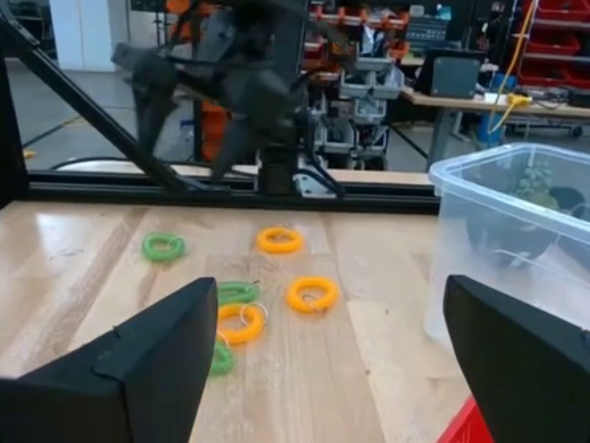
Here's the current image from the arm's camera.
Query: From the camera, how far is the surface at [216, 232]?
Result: 52.5 centimetres
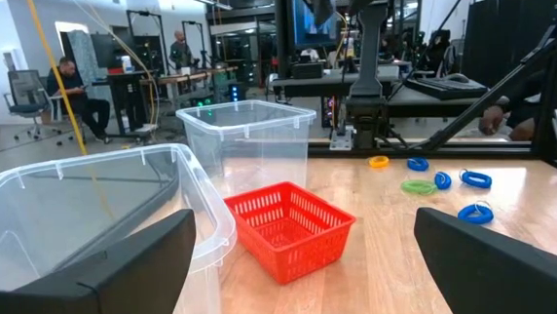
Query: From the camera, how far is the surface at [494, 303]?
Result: 7.3 centimetres
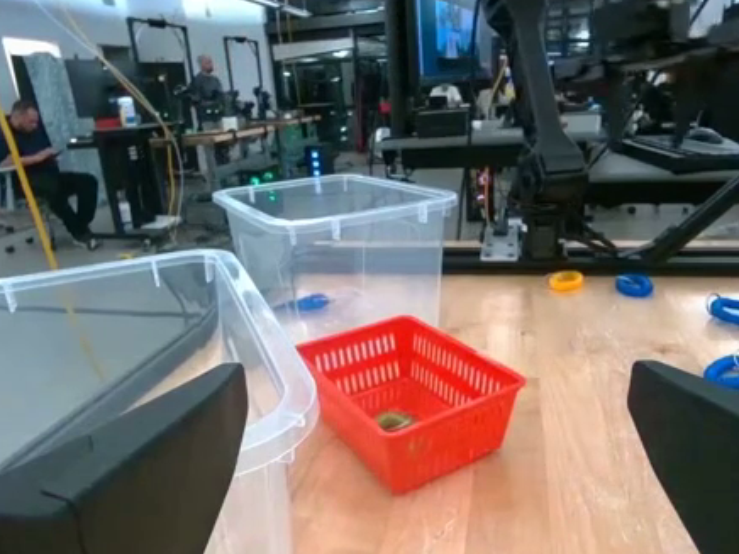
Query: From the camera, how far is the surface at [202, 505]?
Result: 8.8 centimetres
